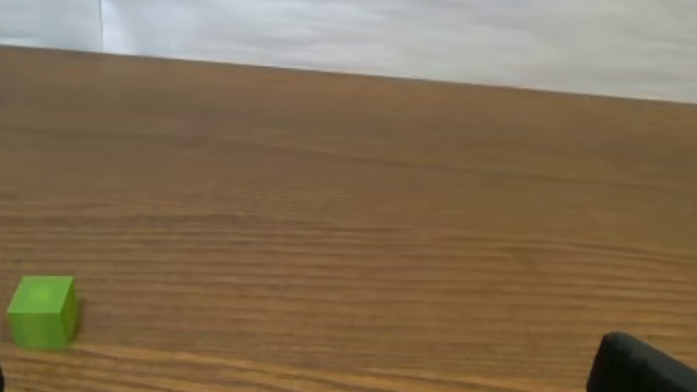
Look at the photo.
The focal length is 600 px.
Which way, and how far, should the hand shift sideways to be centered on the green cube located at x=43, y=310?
Probably 12.7 cm to the left.
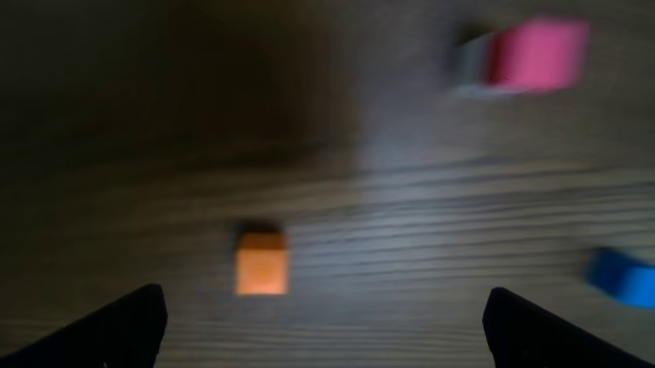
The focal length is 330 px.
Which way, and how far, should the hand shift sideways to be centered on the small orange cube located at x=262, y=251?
Probably 3.6 cm to the left.
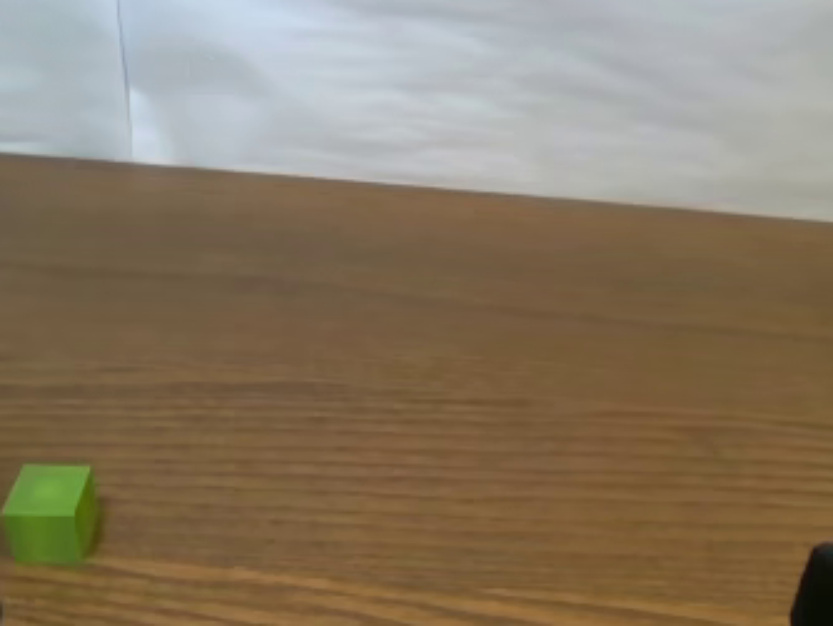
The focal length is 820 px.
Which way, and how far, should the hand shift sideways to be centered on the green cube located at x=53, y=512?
Probably 12.7 cm to the left.
